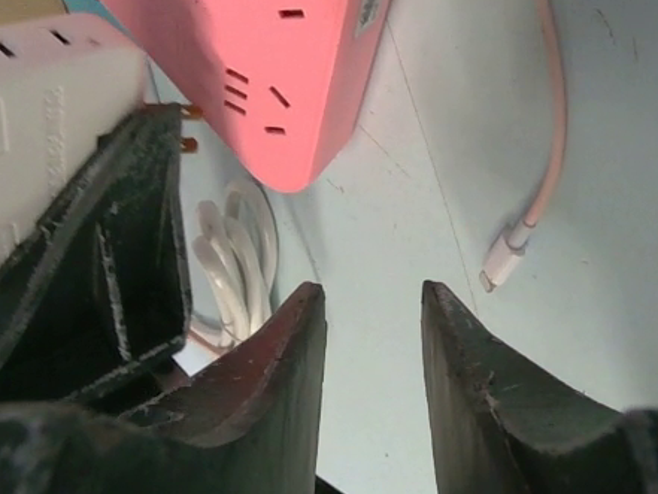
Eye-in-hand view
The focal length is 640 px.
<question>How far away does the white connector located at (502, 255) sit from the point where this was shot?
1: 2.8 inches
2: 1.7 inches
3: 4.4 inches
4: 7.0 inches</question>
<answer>4</answer>
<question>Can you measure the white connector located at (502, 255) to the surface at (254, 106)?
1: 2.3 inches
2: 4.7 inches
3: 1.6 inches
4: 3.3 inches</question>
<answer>4</answer>
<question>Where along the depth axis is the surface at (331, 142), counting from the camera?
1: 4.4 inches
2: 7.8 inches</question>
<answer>2</answer>
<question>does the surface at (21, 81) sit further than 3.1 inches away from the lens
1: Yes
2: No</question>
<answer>1</answer>
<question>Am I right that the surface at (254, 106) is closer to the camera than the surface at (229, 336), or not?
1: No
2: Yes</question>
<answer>2</answer>
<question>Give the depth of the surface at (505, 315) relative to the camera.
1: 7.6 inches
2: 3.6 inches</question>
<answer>1</answer>
